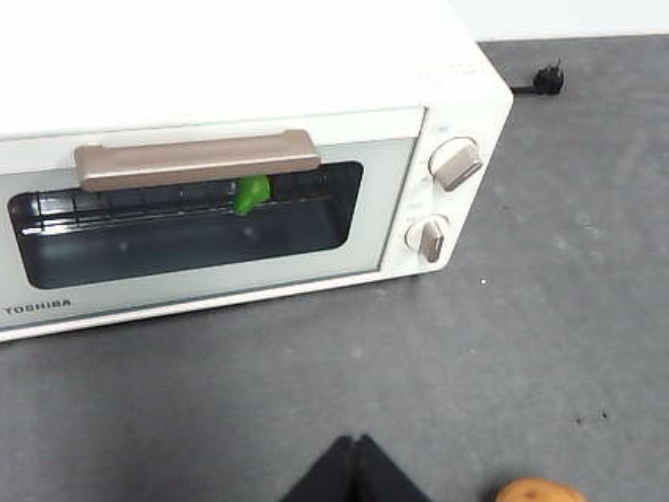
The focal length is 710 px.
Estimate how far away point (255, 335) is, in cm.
57.3
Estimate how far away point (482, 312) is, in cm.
62.9
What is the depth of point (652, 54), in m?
0.967
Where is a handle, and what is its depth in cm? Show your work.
Position in the image: (106, 169)
Endpoints: (78, 169), (315, 151)
Size in the image = sqrt((315 - 78)^2 + (169 - 151)^2) = 238 px
Actual size: about 13.1 cm
Distance = focal length * actual size / size in the image = 710 * 13.1 / 238 = 39.1 cm
